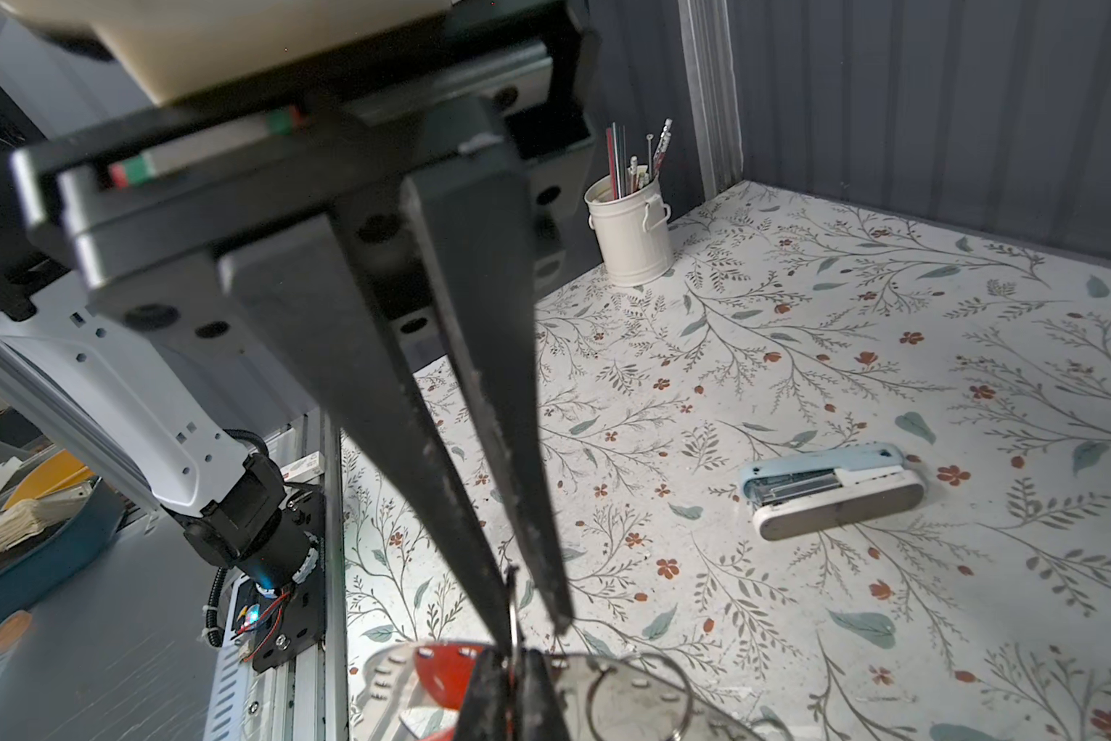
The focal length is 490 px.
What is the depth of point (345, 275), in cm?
7.6
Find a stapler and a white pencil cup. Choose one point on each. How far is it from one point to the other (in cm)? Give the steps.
Stapler: pixel (831, 488), depth ~ 33.5 cm
White pencil cup: pixel (628, 221), depth ~ 61.0 cm
Offset in the image plane ~ 27.5 cm
Depth offset = 61.0 - 33.5 = 27.5 cm
Total distance = sqrt(offset in the image plane**2 + depth offset**2) = sqrt(27.5**2 + 27.5**2) = 38.9 cm
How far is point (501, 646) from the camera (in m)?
0.088
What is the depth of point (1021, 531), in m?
0.297
